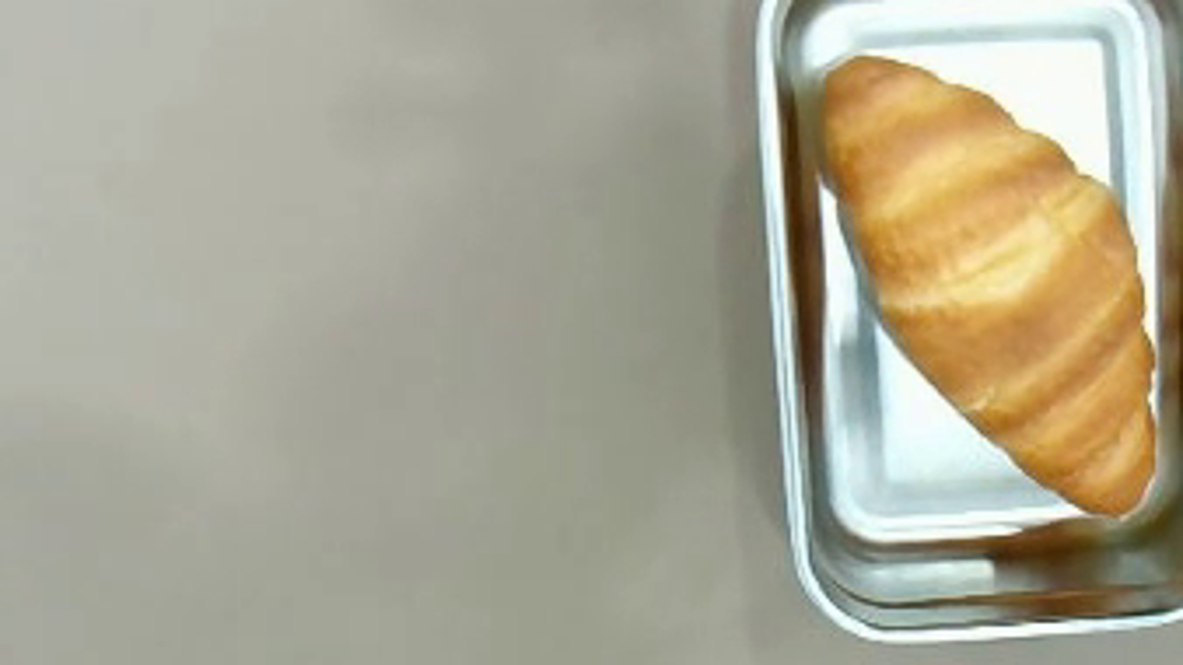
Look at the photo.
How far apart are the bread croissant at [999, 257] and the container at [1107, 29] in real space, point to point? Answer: About 8.7 cm
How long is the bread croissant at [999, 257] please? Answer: About 12.7 cm
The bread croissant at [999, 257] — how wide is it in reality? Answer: About 6.7 cm
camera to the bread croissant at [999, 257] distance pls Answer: About 30.8 cm
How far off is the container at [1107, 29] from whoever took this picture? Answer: About 33.5 cm
